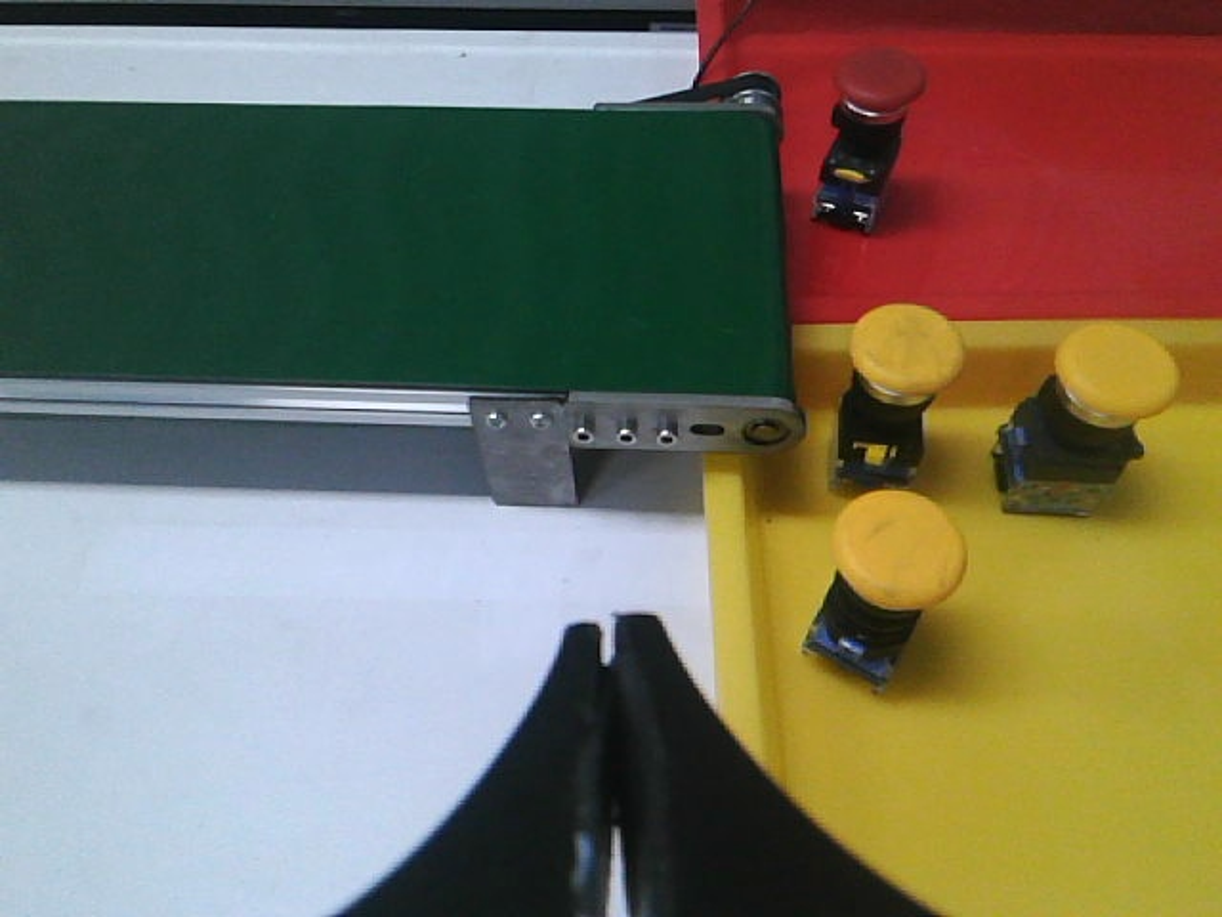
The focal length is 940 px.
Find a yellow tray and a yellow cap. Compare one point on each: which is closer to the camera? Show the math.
Yellow tray: pixel (1033, 768), depth ~ 30.9 cm
Yellow cap: pixel (898, 549), depth ~ 27.2 cm
Compare the depths: 27.2 < 30.9
Closer to the camera: yellow cap
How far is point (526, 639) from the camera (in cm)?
34.3
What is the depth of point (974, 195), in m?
0.464
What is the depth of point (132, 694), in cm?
33.5
